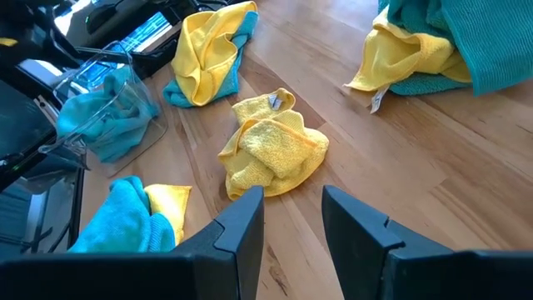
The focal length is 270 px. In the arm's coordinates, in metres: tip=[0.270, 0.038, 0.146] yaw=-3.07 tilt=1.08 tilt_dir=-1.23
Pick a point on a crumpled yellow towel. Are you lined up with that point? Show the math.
Crumpled yellow towel: at (273, 152)
Spot straight below the gripper: (371, 278)
Offset right in the picture ≈ -0.067 m
Offset up in the picture ≈ 0.123 m
Picture right, in the arm's axes = (cos(yaw), sin(yaw)) = (cos(-3.07), sin(-3.07)) = (-0.997, -0.072)
Picture up, in the arm's axes = (-sin(yaw), cos(yaw)) = (0.072, -0.997)
Move = offset right × picture right + offset up × picture up = -0.067 × (-0.997, -0.072) + 0.123 × (0.072, -0.997) = (0.076, -0.118) m
Target = tip + move = (0.270, 0.038) + (0.076, -0.118) = (0.346, -0.080) m
Length of the move = √(0.076² + (-0.118)²) = 0.140 m
Lined up (within 0.02 m)? 0.140 ≥ 0.02, so no
